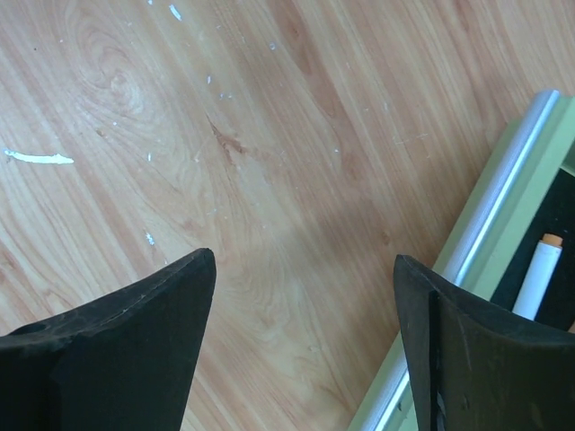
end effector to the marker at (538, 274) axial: 4.1 cm
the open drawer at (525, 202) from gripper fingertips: 10.6 cm
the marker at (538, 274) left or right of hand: Right
